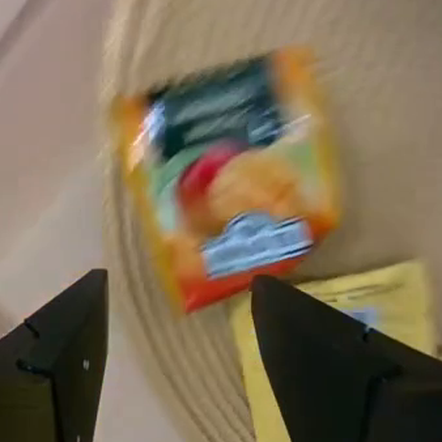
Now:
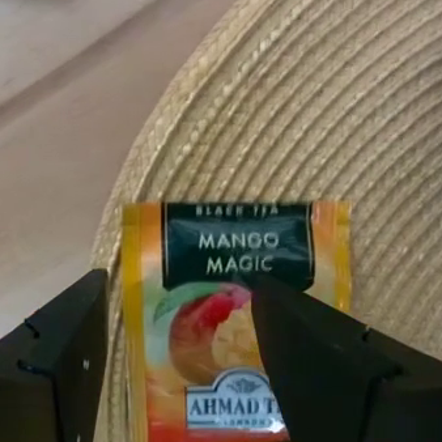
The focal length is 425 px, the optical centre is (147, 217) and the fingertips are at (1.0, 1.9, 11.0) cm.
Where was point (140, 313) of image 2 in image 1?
[144, 195]
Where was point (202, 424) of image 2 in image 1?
[221, 272]
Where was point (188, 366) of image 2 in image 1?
[198, 224]
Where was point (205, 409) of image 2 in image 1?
[221, 258]
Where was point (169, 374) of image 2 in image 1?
[182, 237]
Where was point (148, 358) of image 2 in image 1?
[161, 230]
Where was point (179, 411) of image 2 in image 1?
[199, 265]
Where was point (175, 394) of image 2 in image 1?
[192, 252]
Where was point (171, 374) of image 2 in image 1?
[184, 236]
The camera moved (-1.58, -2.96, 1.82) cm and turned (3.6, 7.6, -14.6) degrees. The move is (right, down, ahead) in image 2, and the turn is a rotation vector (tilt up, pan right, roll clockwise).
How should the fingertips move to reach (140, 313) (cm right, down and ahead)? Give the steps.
Match in image 1: (144, 195)
Lens distortion: small
Without the rotation = (144, 195) rotated by (-3.6, -7.6, 14.6) degrees = (90, 214)
Disparity in y = 214 - 313 = -99 px
Pixels from centre = 214 - 217 = -3 px
Depth = (focal length × move down - pixels from centre × move ahead) / disparity = (425 × (-2.96) - (-3) × 1.82) / (-99) = (-1258 - (-5.46)) / (-99) = -1252.54 / (-99) = 12.7 cm
Right of the camera = (x - centre x) × depth / focal length = (140 - 147) × 12.7 / 425 = -0.2 cm
Down from the camera = (y - centre y) × depth / focal length = (313 - 217) × 12.7 / 425 = 2.9 cm
Offset = (right, down, depth) - fingertips = (-0.2, 2.9, 12.7) - (1.0, 1.9, 11.0) = (-1.2, 1.0, 1.7) cm
Would the fingertips close on that exact spot? maybe
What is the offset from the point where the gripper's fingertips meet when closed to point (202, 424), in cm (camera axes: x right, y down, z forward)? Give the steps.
Match in image 1: (221, 272)
Lens distortion: small
Without the rotation = (221, 272) rotated by (-3.6, -7.6, 14.6) degrees = (145, 308)
Disparity in y = 308 - 424 = -116 px
Pixels from centre = 308 - 217 = 91 px
Depth = (focal length × move down - pixels from centre × move ahead) / disparity = (425 × (-2.96) - 91 × 1.82) / (-116) = (-1258 - 165.62) / (-116) = -1423.62 / (-116) = 12.3 cm
Right of the camera = (x - centre x) × depth / focal length = (202 - 147) × 12.3 / 425 = 1.6 cm
Down from the camera = (y - centre y) × depth / focal length = (424 - 217) × 12.3 / 425 = 6.0 cm
Offset = (right, down, depth) - fingertips = (1.6, 6.0, 12.3) - (1.0, 1.9, 11.0) = (0.6, 4.1, 1.3) cm
Would the fingertips close on that exact spot? no
